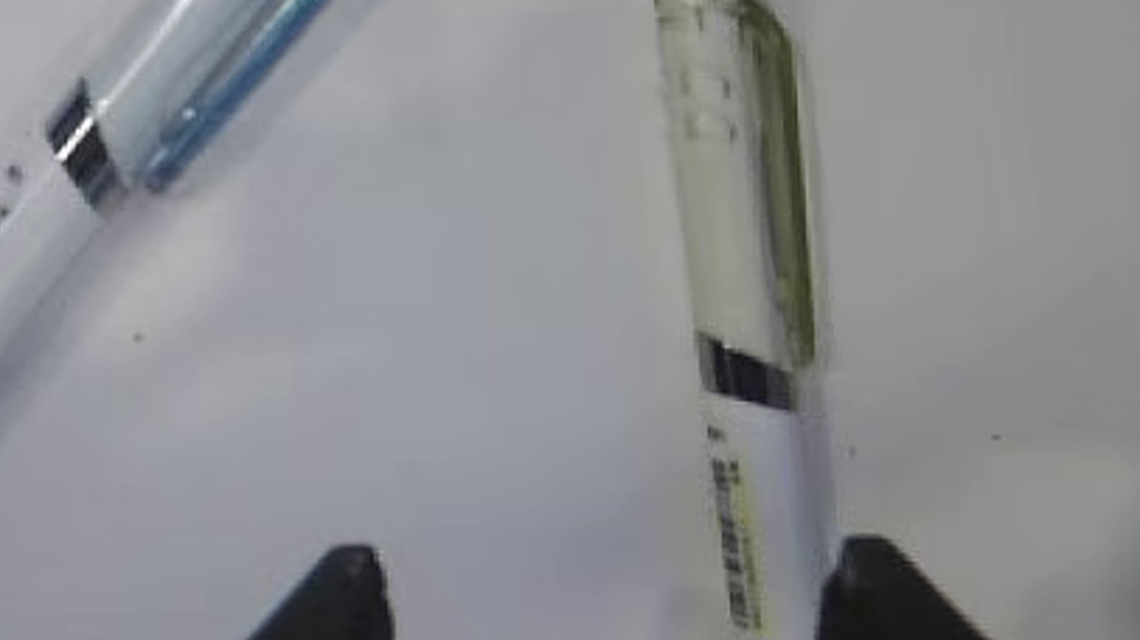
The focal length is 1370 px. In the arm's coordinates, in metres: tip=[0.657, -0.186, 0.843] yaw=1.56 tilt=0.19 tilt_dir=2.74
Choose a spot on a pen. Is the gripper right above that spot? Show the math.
Pen: at (725, 49)
Going straight down, the gripper lands at: (561, 394)
Offset right in the picture ≈ 0.019 m
Offset up in the picture ≈ 0.042 m
Picture right, in the arm's axes = (cos(yaw), sin(yaw)) = (cos(1.56), sin(1.56)) = (0.011, 1.000)
Picture up, in the arm's axes = (-sin(yaw), cos(yaw)) = (-1.000, 0.011)
Move = offset right * picture right + offset up * picture up = 0.019 * (0.011, 1.000) + 0.042 * (-1.000, 0.011) = (-0.042, 0.019) m
Goal = tip + move = (0.657, -0.186) + (-0.042, 0.019) = (0.615, -0.167) m
Length of the move = sqrt((-0.042)^2 + 0.019^2) = 0.046 m
Lined up (within 0.02 m)? 0.046 >= 0.02, so no
